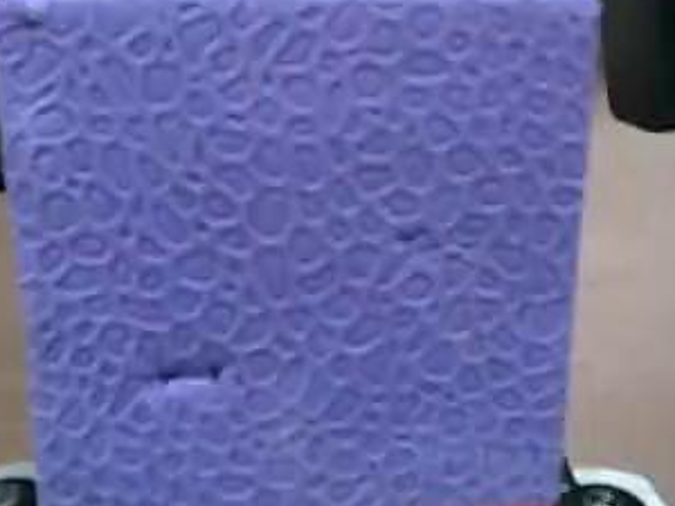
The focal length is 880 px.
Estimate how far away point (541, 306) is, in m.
0.09
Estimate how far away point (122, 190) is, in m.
0.08
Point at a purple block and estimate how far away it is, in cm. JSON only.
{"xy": [300, 165], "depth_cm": 8.2}
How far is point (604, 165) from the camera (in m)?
0.40
